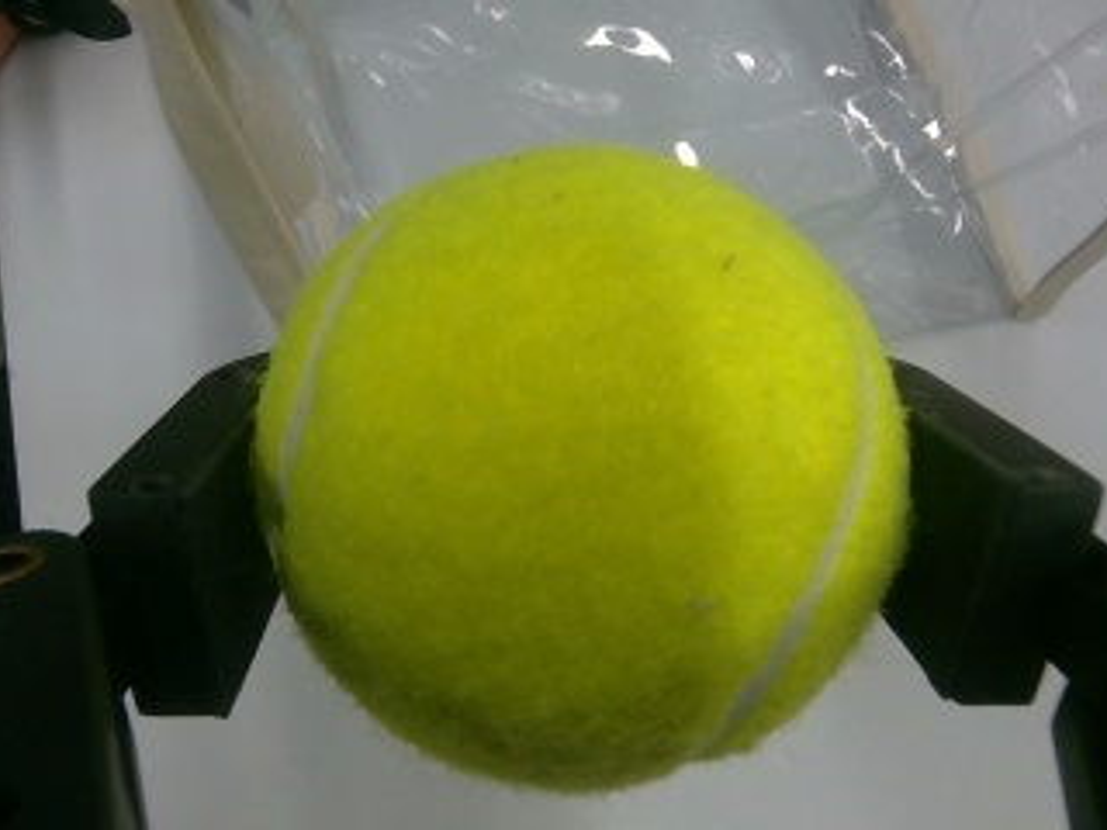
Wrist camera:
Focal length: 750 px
**Question:** If I'm looking through this camera, how far away is the bag near (738, 140)? I need it in inches. Answer in JSON.
**Answer:** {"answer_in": 11.8}

**Question:** Please work out how wide the ball near (579, 468) is. I need it in inches. Answer in JSON.
**Answer:** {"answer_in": 2.7}

**Question:** Give an estimate of the distance between the bag near (738, 140) and the ball near (579, 468). I need it in inches. Answer in JSON.
**Answer:** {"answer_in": 10.7}

